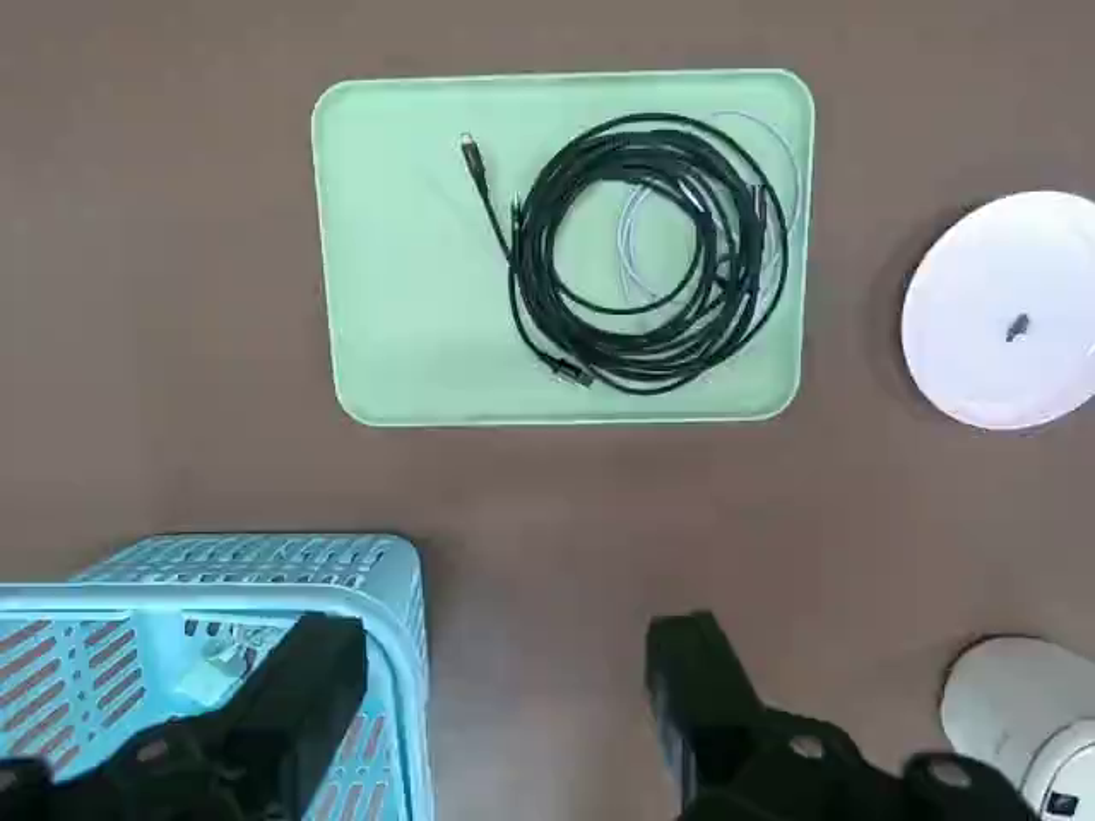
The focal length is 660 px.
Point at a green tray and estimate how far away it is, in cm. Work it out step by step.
Position in the image: (413, 307)
Edges: (322, 253), (808, 244)
Apparent size = sqrt((808 - 322)**2 + (253 - 244)**2) = 486 px
Physical size ~ 38.3 cm
Distance = focal length * physical size / apparent size = 660 * 38.3 / 486 = 52.0 cm
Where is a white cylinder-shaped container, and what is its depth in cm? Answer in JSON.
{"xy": [1008, 693], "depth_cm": 53.0}
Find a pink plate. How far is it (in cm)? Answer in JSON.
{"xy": [1008, 307], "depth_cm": 52.3}
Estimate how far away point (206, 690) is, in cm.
59.0
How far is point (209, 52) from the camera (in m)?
0.495
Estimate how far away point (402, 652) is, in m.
0.408
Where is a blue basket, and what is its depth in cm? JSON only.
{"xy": [257, 553], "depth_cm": 52.4}
